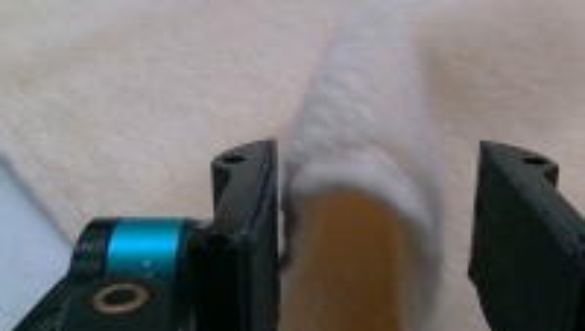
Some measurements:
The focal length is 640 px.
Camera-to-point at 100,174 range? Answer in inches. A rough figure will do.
roughly 7 in
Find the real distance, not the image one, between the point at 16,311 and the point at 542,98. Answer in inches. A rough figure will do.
roughly 6 in
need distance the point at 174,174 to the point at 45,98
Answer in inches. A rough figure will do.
roughly 2 in
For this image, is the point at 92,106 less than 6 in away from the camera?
no
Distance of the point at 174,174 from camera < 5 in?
no
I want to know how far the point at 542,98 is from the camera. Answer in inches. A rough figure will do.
roughly 7 in
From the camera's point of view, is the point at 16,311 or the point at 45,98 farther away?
the point at 45,98
